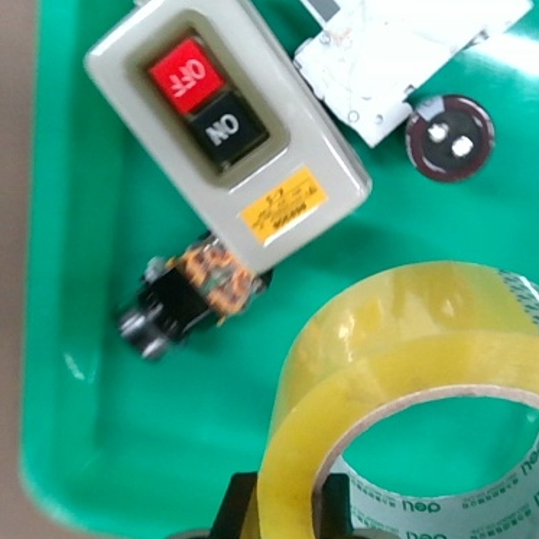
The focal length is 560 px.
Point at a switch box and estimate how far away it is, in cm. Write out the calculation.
Location: (194, 71)
Opposite edges: (143, 4), (319, 234)
Span in pixels = sqrt((319 - 143)**2 + (234 - 4)**2) = 290 px
Physical span ~ 9.5 cm
Depth = focal length * physical span / span in pixels = 560 * 9.5 / 290 = 18.3 cm
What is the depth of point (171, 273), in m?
0.24
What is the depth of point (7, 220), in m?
0.26
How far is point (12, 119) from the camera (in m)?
0.24
